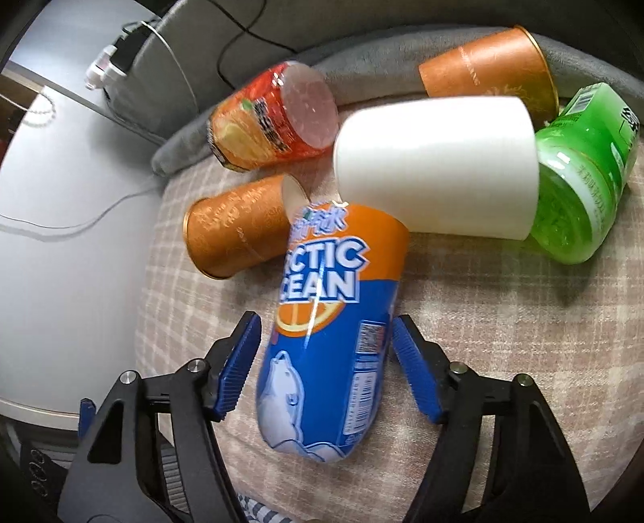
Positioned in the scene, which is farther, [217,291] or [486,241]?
[217,291]

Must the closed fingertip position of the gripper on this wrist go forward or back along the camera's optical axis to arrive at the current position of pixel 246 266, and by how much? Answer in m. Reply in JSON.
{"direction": "forward", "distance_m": 0.052}

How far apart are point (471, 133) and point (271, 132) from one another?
0.432 feet

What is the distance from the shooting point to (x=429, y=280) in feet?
0.456

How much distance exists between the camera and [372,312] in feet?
0.338

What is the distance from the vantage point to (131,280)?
39.0cm

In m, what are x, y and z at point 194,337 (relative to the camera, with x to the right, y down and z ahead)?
(-0.142, 0.092, 0.235)

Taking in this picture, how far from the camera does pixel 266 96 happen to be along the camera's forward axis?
0.144 m

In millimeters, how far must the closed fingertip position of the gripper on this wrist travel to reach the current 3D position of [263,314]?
84

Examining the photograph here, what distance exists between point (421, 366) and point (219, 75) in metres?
0.352

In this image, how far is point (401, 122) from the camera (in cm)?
9.4

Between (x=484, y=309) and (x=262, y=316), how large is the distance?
0.536ft

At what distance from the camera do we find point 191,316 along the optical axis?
0.246 m

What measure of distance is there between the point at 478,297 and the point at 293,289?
0.339 ft

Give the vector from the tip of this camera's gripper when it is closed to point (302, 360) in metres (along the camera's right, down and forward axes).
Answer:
(-0.010, 0.007, -0.034)

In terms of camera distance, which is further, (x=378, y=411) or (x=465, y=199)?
(x=378, y=411)

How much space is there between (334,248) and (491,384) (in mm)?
85

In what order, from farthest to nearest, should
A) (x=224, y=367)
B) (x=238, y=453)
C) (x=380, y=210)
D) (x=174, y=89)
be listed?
(x=174, y=89) > (x=238, y=453) > (x=380, y=210) > (x=224, y=367)

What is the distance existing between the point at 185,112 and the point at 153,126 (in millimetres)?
101

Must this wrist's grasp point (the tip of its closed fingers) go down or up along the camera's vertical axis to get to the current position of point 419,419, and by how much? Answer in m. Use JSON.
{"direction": "down", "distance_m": 0.062}

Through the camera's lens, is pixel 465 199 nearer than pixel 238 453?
Yes

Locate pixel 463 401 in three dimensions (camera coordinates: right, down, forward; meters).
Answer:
(0.042, 0.044, 0.056)

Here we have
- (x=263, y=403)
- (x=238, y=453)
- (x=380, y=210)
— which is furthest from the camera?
(x=238, y=453)

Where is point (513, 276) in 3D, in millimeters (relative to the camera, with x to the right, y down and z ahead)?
(110, 13, 112)

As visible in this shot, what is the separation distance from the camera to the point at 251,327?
0.348 feet

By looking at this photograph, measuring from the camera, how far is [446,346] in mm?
123

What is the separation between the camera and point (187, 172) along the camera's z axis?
35.4 centimetres
